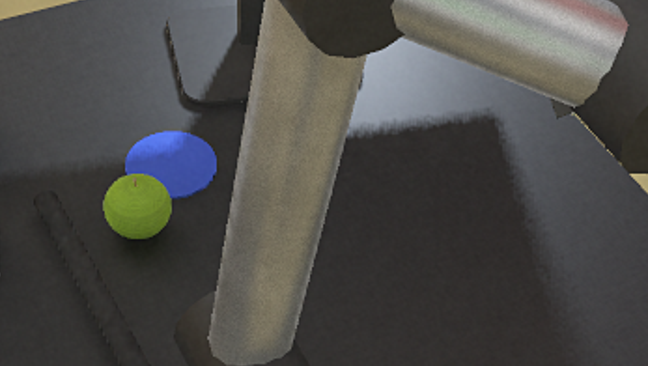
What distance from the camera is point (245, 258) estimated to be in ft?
2.383

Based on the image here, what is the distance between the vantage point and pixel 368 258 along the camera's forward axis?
1.136m

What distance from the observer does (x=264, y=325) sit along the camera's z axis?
2.524 feet

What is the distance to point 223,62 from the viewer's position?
131.4 cm

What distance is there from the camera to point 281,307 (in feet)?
2.487

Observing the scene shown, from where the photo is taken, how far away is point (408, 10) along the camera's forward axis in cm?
57.7

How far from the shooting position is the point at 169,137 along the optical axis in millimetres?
1233

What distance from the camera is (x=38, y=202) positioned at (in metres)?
1.134
